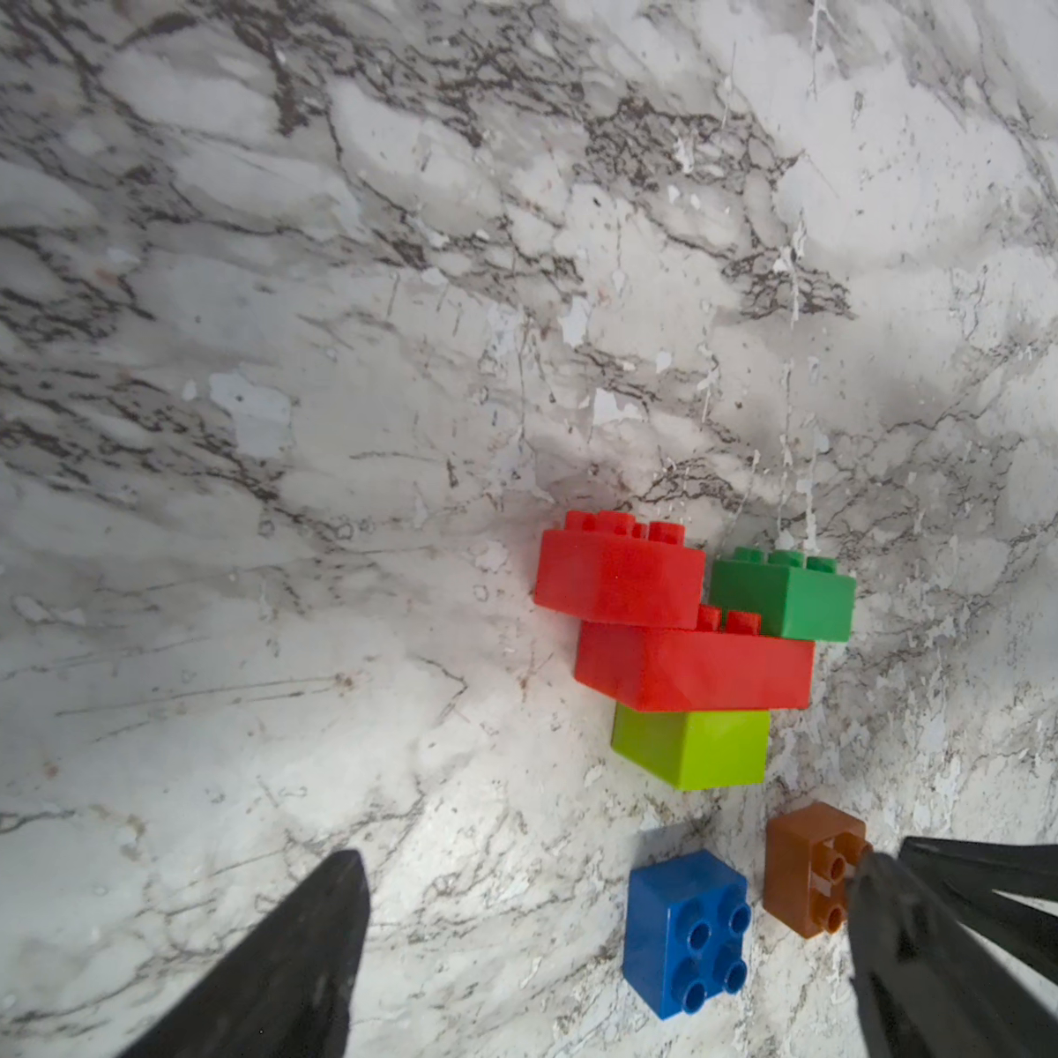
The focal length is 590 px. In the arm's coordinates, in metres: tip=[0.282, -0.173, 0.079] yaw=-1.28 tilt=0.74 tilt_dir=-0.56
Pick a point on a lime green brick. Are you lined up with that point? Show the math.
Lime green brick: at (699, 751)
Going straight down, the gripper lands at: (455, 751)
Error right in the image ≈ 0.052 m
Error up in the image ≈ -0.001 m
Image right, in the arm's axes = (cos(yaw), sin(yaw)) = (cos(-1.28), sin(-1.28)) = (0.287, -0.958)
Image up, in the arm's axes = (-sin(yaw), cos(yaw)) = (0.958, 0.287)
Move = error right × image right + error up × image up = 0.052 × (0.287, -0.958) + (-0.001) × (0.958, 0.287) = (0.014, -0.050) m
New position = tip + move = (0.282, -0.173) + (0.014, -0.050) = (0.296, -0.223) m
Length of the move = √(0.014² + (-0.050)²) = 0.052 m
Lined up (within 0.02 m)? 0.052 ≥ 0.02, so no
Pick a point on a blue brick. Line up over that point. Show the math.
Blue brick: at (688, 897)
Going straight down, the gripper lands at: (455, 751)
Error right in the image ≈ 0.062 m
Error up in the image ≈ -0.046 m
Image right, in the arm's axes = (cos(yaw), sin(yaw)) = (cos(-1.28), sin(-1.28)) = (0.287, -0.958)
Image up, in the arm's axes = (-sin(yaw), cos(yaw)) = (0.958, 0.287)
Move = error right × image right + error up × image up = 0.062 × (0.287, -0.958) + (-0.046) × (0.958, 0.287) = (-0.026, -0.073) m
New position = tip + move = (0.282, -0.173) + (-0.026, -0.073) = (0.256, -0.246) m
Length of the move = √((-0.026)² + (-0.073)²) = 0.077 m
Lined up to begin with (within 0.02 m)? 0.077 ≥ 0.02, so no
